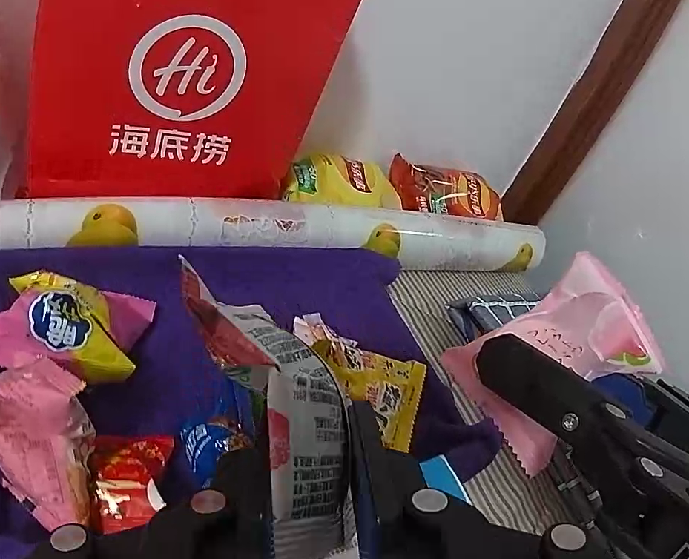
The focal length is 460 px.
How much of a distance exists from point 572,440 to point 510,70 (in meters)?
0.572

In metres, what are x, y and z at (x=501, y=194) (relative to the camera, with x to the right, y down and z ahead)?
(0.272, -0.147, 0.748)

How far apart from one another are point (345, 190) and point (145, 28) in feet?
0.892

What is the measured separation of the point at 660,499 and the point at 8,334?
10.67 inches

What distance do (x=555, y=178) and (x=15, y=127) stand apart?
735mm

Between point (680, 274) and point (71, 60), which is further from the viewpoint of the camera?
point (680, 274)

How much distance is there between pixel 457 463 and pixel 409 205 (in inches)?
13.50

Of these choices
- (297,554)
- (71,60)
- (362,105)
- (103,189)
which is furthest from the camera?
(362,105)

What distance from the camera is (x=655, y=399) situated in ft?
0.461

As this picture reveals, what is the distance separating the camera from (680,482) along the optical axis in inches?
2.98

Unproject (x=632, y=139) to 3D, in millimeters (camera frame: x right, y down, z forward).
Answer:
(443, -218, 575)

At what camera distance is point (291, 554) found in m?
0.090

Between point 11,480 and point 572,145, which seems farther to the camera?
point 572,145

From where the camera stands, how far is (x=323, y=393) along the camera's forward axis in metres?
0.098

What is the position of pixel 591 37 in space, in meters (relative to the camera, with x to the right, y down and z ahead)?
(0.377, -0.367, 0.544)

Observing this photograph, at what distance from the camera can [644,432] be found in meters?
0.098

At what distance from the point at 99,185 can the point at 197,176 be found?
0.082 m

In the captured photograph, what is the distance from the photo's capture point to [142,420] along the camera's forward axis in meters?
0.248

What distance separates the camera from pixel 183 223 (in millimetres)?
320

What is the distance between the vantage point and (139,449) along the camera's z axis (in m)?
0.213

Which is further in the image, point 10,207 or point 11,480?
point 10,207

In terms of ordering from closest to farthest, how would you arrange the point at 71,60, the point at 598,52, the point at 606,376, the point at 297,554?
1. the point at 297,554
2. the point at 606,376
3. the point at 71,60
4. the point at 598,52

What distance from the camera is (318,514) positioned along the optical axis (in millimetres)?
97
